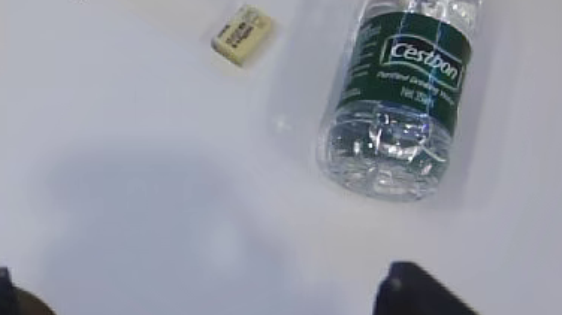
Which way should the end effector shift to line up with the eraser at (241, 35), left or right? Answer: Right.
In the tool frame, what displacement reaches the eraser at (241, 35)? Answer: Right: 3.2 cm, down: 5.0 cm, forward: 30.3 cm.
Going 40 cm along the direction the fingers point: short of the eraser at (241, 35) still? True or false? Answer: False.
